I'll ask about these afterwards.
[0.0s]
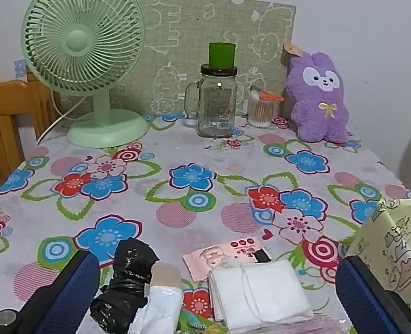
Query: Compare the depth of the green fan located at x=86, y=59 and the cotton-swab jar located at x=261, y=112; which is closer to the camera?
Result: green fan
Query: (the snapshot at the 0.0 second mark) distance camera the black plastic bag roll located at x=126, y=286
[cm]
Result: 25.8
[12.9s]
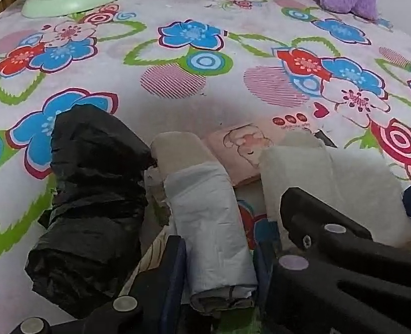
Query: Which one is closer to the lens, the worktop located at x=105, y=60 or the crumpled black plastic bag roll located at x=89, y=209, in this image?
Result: crumpled black plastic bag roll
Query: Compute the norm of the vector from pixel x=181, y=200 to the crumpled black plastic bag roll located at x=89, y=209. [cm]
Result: 4.0
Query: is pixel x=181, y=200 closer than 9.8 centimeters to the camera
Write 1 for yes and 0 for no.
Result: 0
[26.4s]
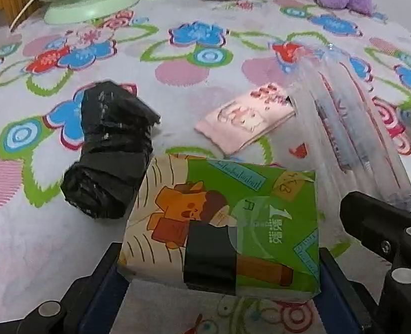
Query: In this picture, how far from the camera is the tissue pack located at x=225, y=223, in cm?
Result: 10.9
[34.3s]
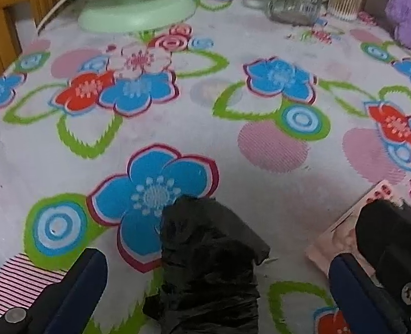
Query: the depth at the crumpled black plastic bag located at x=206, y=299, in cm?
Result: 12.1
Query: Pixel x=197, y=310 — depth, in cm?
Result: 12.1
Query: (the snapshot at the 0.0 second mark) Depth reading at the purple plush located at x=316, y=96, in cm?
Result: 60.8
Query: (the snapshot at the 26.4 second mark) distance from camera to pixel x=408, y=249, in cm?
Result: 6.9
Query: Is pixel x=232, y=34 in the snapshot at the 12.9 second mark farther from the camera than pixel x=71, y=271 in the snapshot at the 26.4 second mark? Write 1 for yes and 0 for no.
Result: 1
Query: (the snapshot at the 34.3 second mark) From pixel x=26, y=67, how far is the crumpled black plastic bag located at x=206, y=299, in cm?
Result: 33.0
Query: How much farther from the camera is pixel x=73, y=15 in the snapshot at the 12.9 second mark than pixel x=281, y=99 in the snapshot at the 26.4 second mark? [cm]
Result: 11.2
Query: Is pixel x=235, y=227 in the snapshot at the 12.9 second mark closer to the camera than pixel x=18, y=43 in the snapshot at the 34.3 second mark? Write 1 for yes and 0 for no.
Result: 1
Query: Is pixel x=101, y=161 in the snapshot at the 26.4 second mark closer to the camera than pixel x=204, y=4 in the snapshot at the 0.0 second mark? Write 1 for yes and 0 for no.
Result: 1
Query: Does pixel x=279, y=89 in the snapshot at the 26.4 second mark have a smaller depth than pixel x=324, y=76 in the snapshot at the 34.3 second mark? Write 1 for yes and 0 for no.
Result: 1
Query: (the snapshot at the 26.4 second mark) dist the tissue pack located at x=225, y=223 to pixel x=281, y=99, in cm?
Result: 16.2
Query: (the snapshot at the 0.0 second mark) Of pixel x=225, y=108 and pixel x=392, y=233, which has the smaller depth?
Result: pixel x=392, y=233
